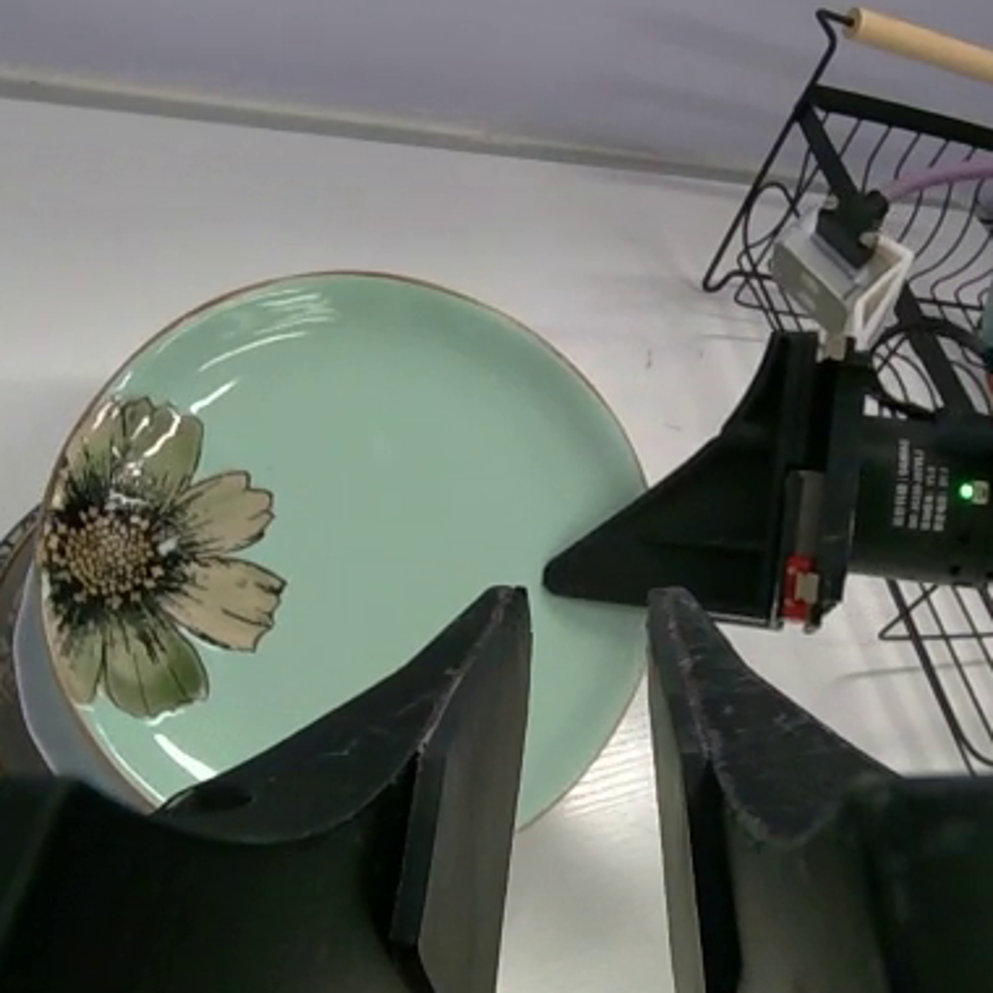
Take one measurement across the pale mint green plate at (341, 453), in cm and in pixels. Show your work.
Actual size ≈ 16.4 cm
Edge pixels: (44, 525), (553, 554)
Apparent size = sqrt((553 - 44)^2 + (554 - 525)^2) = 510 px
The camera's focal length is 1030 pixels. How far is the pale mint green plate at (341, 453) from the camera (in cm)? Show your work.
Distance from the camera = focal length * actual size / apparent size = 1030 * 16.4 / 510 = 33.1 cm
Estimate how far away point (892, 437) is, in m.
0.338
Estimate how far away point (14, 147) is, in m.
0.526
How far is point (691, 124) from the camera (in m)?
0.787
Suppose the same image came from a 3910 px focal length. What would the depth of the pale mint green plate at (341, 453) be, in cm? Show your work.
Distance from the camera = focal length * actual size / apparent size = 3910 * 16.4 / 510 = 125.7 cm
